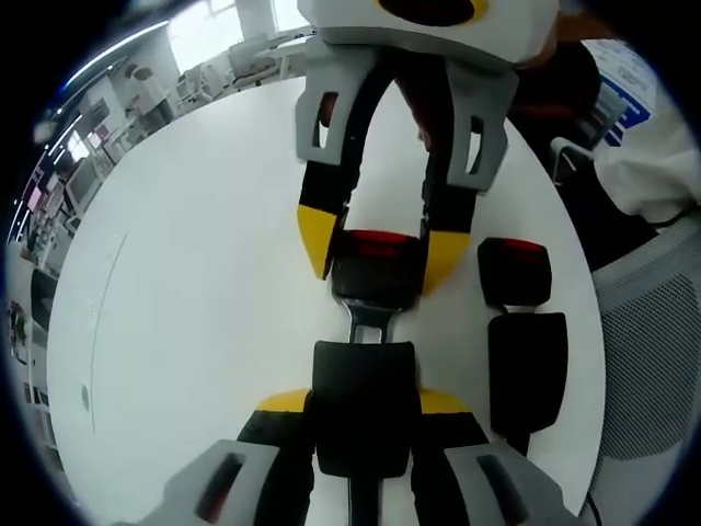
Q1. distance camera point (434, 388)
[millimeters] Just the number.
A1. 117

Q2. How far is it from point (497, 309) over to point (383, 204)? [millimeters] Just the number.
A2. 112

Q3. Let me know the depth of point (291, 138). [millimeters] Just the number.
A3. 214

